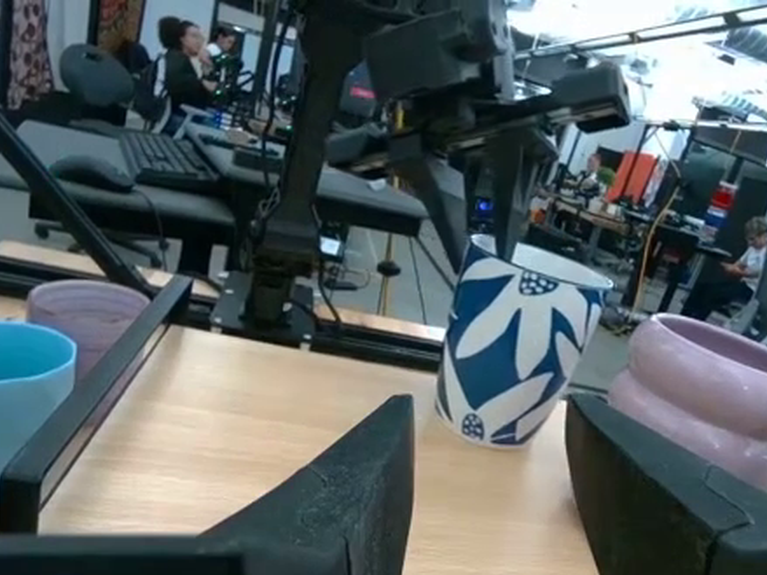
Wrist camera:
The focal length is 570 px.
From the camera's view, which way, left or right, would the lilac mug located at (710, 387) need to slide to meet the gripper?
Left
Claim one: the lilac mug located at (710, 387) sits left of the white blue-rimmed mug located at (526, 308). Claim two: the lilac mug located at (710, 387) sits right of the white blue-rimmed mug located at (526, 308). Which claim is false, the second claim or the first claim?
The first claim
